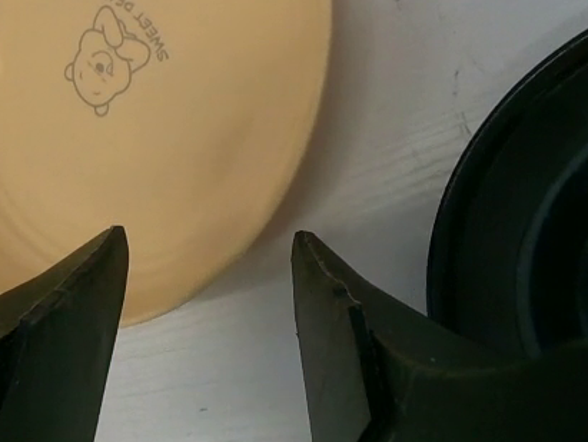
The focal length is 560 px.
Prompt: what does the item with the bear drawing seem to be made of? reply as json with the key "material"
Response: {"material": "plastic"}

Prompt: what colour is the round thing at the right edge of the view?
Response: black

Prompt: Can you tell if the peach plate at x=119, y=60 is closer to the camera than the spot at x=575, y=203?
Response: No

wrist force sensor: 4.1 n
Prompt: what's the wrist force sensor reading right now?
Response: 4.1 n

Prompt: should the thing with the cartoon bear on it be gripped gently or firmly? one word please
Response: gently

